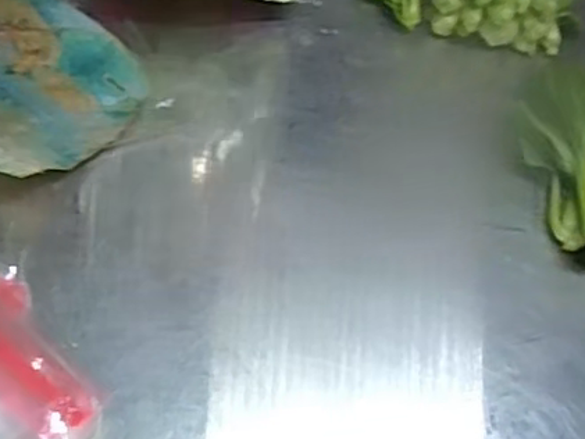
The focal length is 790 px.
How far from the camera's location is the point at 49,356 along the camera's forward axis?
611 millimetres

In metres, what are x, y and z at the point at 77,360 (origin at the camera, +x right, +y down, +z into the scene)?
(-0.177, 0.116, 0.634)

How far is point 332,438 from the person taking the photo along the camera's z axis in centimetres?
65.2

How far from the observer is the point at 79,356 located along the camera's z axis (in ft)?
2.09

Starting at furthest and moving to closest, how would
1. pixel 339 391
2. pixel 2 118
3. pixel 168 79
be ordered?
pixel 168 79, pixel 2 118, pixel 339 391

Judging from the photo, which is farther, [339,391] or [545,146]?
[545,146]

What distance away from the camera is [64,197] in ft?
2.43

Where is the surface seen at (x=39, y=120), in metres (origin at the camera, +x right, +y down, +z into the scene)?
(-0.248, -0.097, 0.771)

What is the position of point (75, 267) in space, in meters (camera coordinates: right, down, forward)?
(-0.194, 0.043, 0.697)

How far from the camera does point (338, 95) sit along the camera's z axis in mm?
890

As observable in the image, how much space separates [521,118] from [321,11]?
264 mm

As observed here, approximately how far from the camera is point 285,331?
2.297 feet

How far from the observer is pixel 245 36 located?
2.971 feet

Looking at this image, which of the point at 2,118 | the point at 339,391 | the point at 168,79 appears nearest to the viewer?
the point at 339,391

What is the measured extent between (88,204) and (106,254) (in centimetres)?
6.0

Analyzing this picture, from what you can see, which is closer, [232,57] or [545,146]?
[545,146]

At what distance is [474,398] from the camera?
67.2 cm

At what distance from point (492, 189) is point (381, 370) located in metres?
0.26

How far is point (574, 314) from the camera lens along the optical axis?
2.468ft

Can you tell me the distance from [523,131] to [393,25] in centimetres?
21.3

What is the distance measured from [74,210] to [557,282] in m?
0.46

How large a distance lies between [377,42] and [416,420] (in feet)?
1.54

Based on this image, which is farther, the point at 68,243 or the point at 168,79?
the point at 168,79
